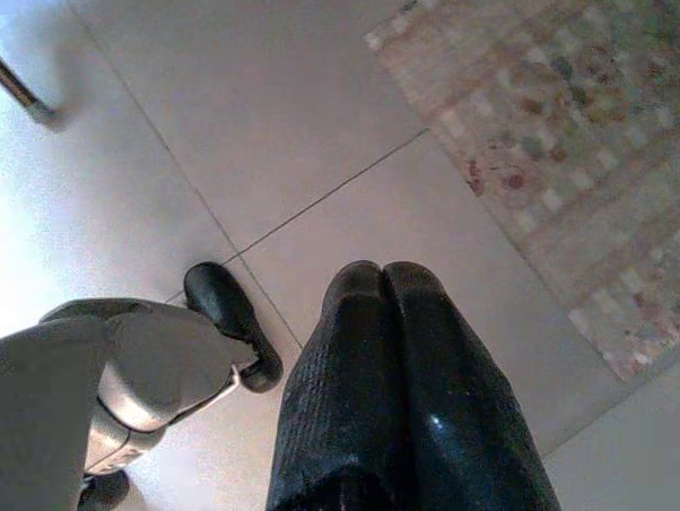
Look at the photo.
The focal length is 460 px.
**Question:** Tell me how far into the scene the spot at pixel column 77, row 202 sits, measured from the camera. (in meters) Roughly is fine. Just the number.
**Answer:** 0.64

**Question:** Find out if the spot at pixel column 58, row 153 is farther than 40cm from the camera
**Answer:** Yep

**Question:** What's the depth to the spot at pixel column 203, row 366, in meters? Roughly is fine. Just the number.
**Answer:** 0.36

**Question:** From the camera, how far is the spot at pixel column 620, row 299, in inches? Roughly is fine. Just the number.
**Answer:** 28

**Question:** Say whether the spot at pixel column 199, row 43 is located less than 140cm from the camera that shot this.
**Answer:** Yep

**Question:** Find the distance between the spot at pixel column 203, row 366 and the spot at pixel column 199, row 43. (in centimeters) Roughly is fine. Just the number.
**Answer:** 50

